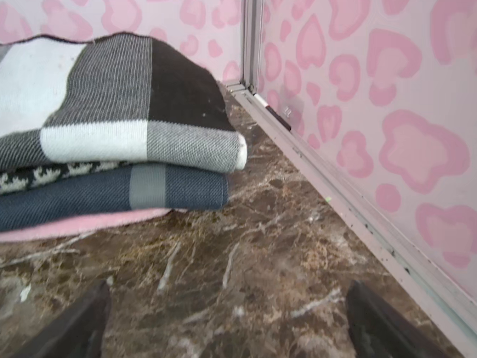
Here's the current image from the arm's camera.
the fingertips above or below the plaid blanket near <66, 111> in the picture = Below
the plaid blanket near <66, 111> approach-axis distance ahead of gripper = 12.9 centimetres
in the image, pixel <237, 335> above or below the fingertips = Below
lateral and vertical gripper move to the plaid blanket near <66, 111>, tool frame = Left by 13.5 centimetres and up by 3.3 centimetres
